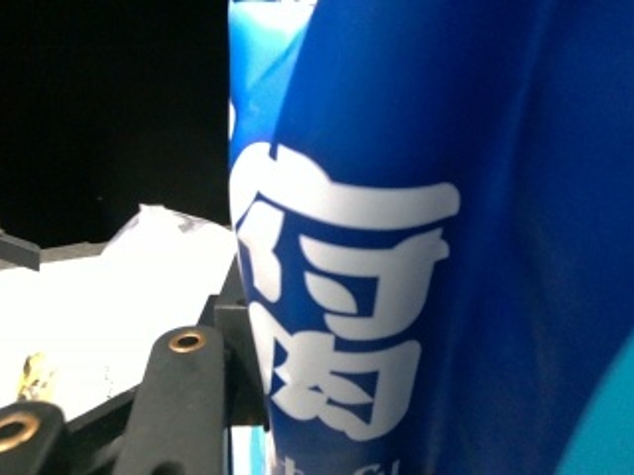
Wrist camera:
In this picture, how far from the camera is the surface at (98, 384)?
a. 0.31 m
b. 0.20 m
c. 0.13 m
d. 0.08 m
a
Let me know the depth of the surface at (157, 280).
a. 0.21 m
b. 0.44 m
b
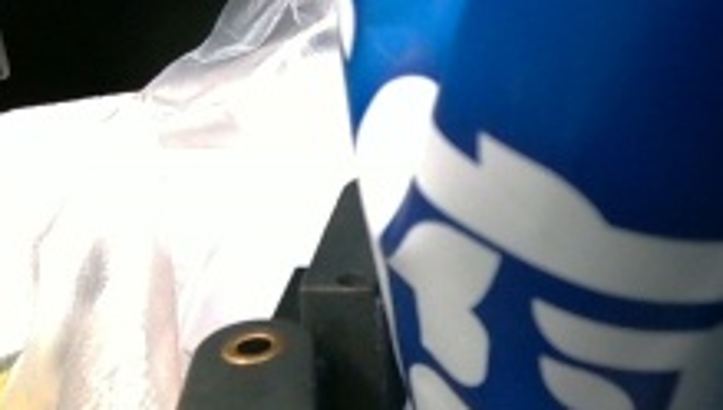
In this picture, how far from the camera is the surface at (196, 143)?
a. 0.33 m
b. 0.10 m
c. 0.18 m
c
Let me know the depth of the surface at (285, 41).
a. 0.20 m
b. 0.37 m
a
